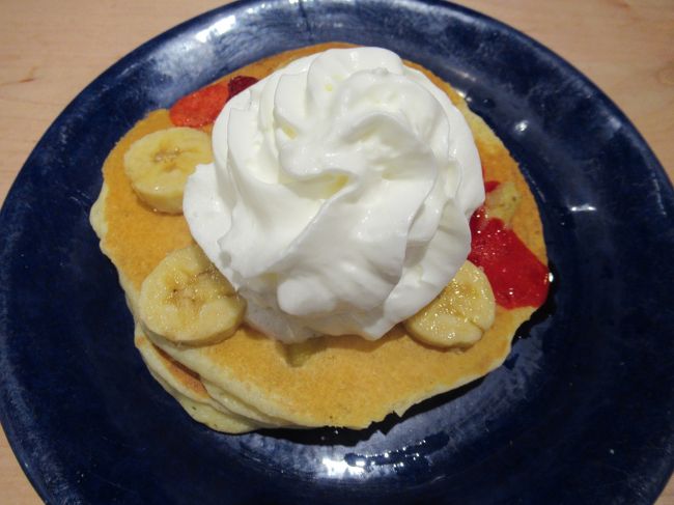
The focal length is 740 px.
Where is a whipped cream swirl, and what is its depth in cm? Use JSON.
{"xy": [337, 195], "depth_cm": 19.0}
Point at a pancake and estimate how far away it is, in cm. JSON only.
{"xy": [262, 358], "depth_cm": 22.2}
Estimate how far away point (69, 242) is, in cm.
24.7
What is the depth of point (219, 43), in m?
0.288
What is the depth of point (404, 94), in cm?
20.1
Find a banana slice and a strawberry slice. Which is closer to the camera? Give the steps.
Banana slice: at (189, 300), depth ≈ 22.0 cm
Strawberry slice: at (200, 106), depth ≈ 26.4 cm
Compare the depths: 22.0 < 26.4
Closer to the camera: banana slice
